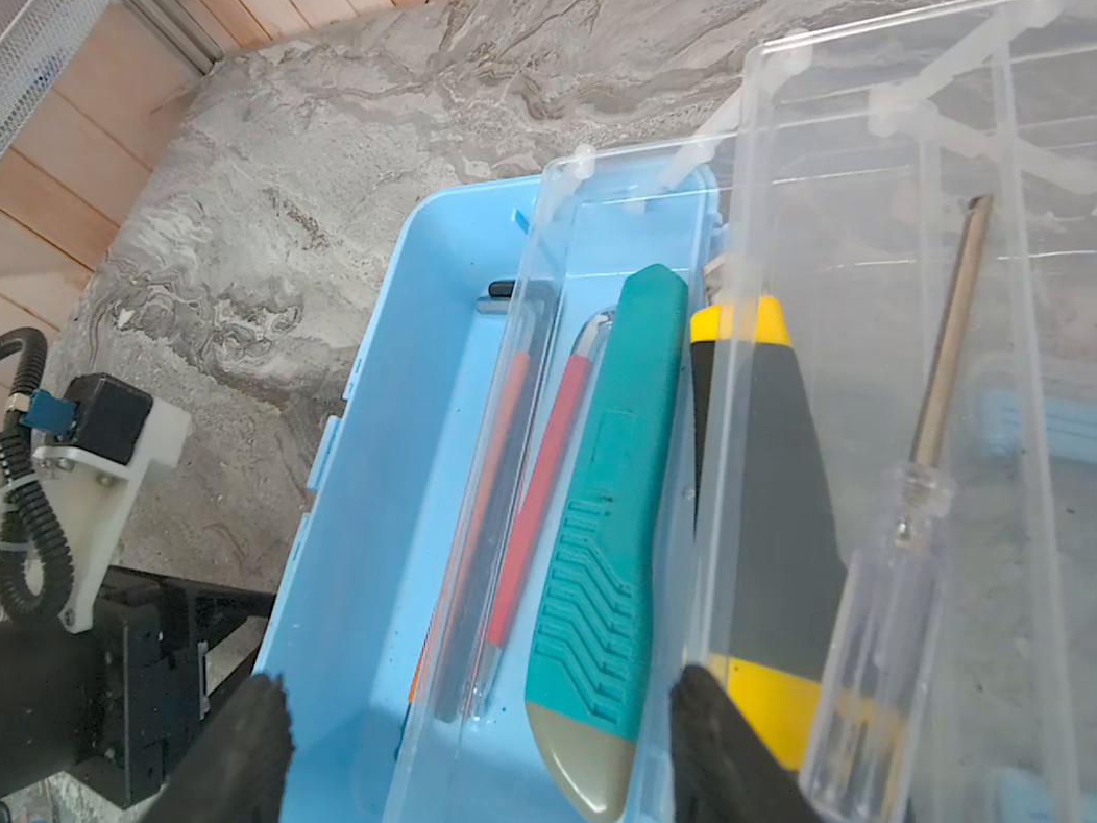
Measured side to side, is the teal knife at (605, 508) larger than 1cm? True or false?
true
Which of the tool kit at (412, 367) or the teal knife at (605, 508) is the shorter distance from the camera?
I'd say the teal knife.
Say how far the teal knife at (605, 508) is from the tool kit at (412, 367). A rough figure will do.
Approximately 16cm.
